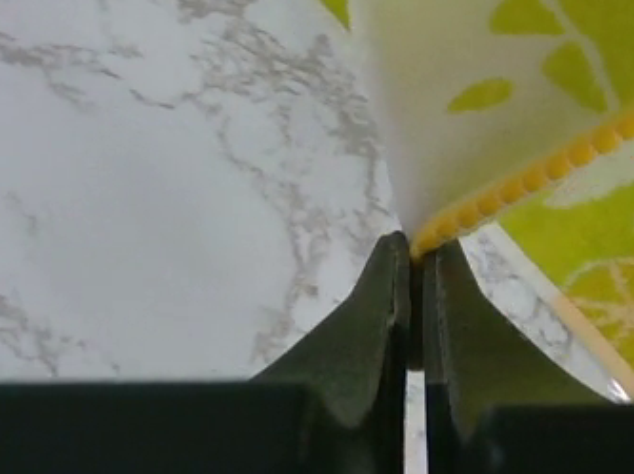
point (317, 2) camera distance (centimetres) = 24.0
distance camera to point (35, 315) (centimetres) = 31.8
closer one (point (566, 358), point (181, 425)) = point (181, 425)
Distance (point (174, 471), point (566, 358)) (centimetres) = 23.6
point (174, 471) camera distance (centimetres) = 3.5
line length point (591, 271) to point (286, 84) (centimetres) = 11.8
